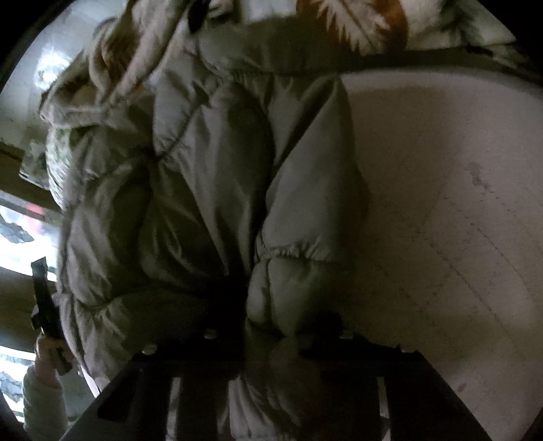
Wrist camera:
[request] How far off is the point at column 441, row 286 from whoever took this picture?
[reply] The point at column 441, row 286 lies at roughly 10.5cm from the camera.
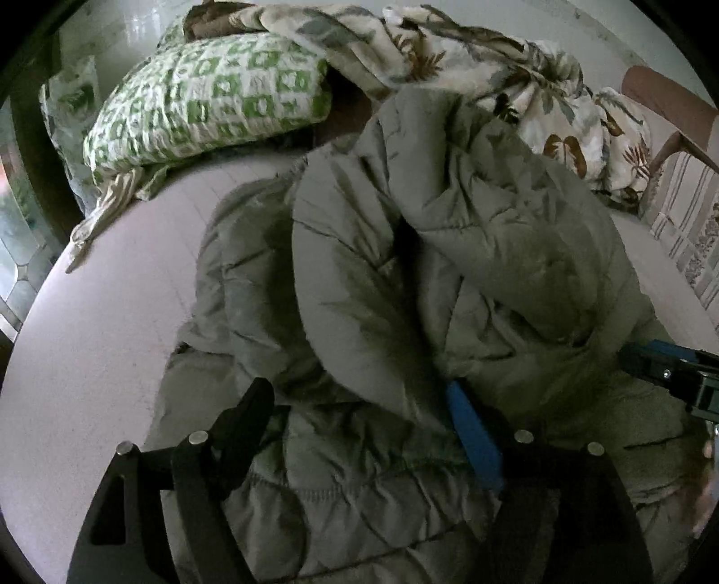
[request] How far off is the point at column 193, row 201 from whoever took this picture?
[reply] The point at column 193, row 201 lies at roughly 33.0cm from the camera.
